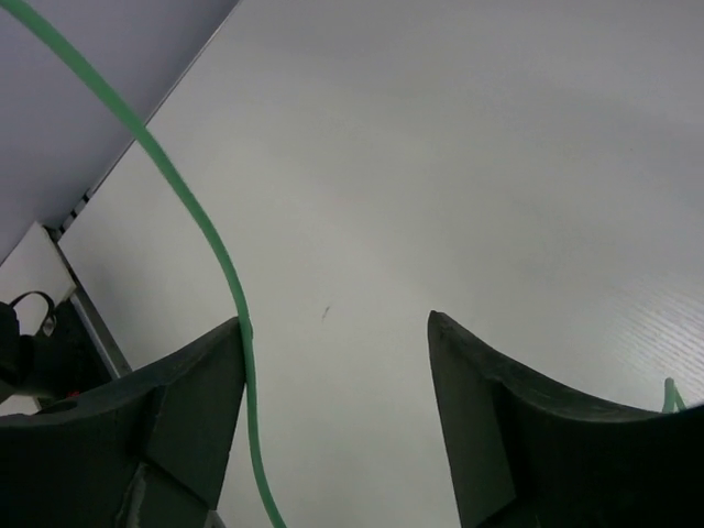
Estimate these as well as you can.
* **range delta pixel (x=201, y=62) minus pixel (x=297, y=435):** 25.1 centimeters.
* **lens-to-pixel (x=276, y=448) distance:** 35.2 centimeters.
* **pixel (x=188, y=78) depth estimate:** 60.1 centimeters.
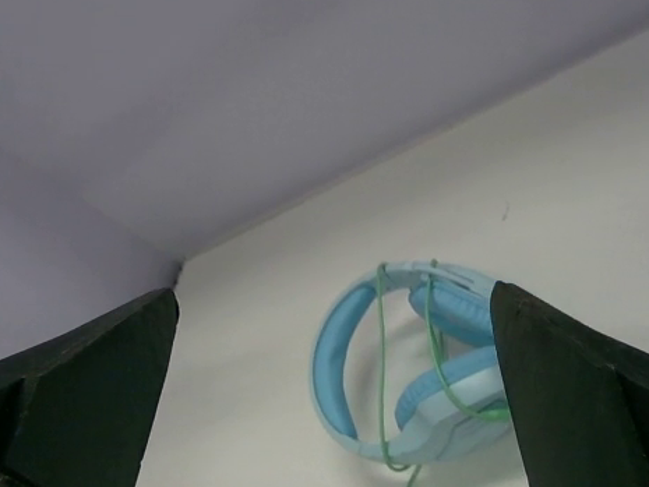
* **range delta pixel (x=310, y=331) minus pixel (x=405, y=366):** 13.0 centimeters.
* **lens-to-pixel (x=87, y=67) distance:** 76.6 centimeters.
* **pixel (x=381, y=11) depth estimate:** 64.2 centimeters.
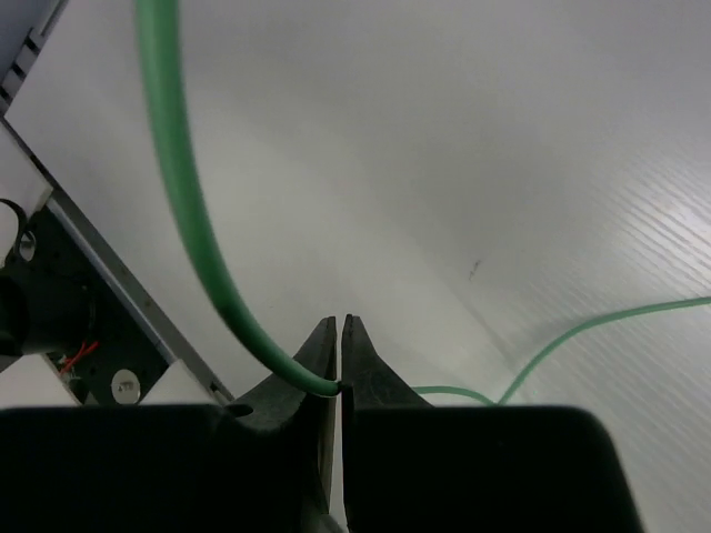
* **range delta pixel (x=66, y=224) minus pixel (x=441, y=61):** 10.8 centimeters.
* **lens-to-pixel (x=358, y=303) distance:** 28.9 centimeters.
* **pixel (x=106, y=344) depth estimate:** 35.9 centimeters.
